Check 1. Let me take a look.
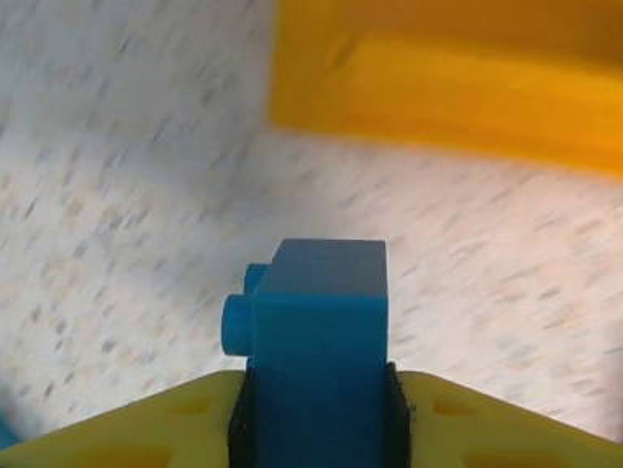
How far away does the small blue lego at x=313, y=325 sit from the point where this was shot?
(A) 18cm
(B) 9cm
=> (B)
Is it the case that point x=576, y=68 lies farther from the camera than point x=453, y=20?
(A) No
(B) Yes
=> (A)
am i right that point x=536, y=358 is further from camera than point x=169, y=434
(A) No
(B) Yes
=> (B)
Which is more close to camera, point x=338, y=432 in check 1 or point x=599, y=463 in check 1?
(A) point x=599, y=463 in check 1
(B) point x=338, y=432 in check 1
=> (A)
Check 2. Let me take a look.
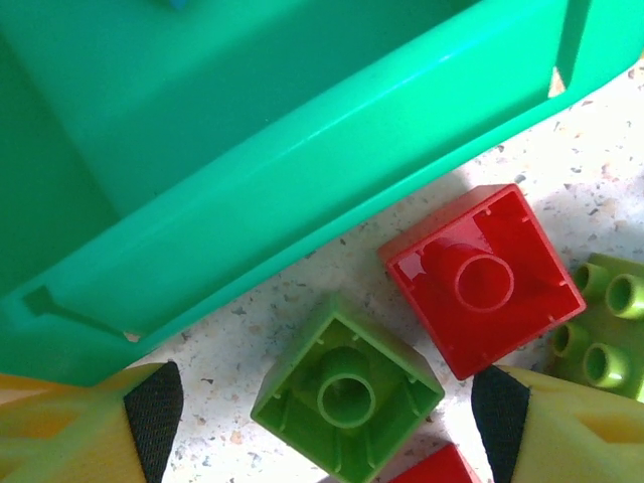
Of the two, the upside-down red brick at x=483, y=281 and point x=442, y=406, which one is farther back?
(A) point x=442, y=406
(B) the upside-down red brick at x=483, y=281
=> (A)
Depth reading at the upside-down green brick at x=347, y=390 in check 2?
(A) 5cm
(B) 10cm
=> (B)
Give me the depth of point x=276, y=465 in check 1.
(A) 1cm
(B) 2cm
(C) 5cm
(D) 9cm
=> (D)
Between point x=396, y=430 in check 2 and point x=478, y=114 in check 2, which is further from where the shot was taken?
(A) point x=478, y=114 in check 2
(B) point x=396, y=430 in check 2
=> (B)
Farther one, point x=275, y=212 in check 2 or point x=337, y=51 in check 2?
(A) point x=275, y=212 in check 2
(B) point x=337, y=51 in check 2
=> (B)
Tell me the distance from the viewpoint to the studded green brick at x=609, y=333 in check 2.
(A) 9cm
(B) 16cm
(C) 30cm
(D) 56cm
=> (A)
